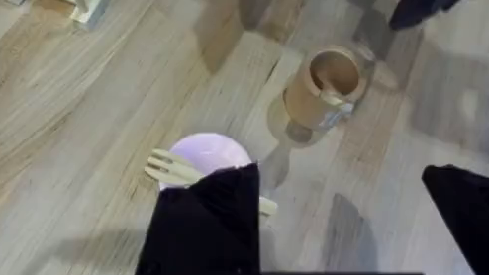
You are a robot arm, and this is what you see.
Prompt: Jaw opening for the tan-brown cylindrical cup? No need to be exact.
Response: 6cm.

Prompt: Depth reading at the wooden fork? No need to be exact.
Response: 29cm.

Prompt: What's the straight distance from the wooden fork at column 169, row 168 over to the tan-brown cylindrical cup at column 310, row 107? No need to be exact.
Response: 13cm.

